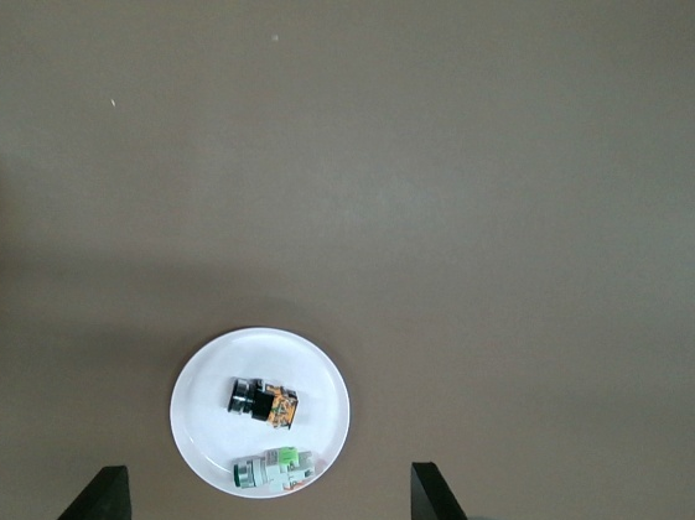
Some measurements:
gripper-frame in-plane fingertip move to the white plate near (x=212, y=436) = Left 3 inches, down 5 inches.
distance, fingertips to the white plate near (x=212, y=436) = 14 inches.
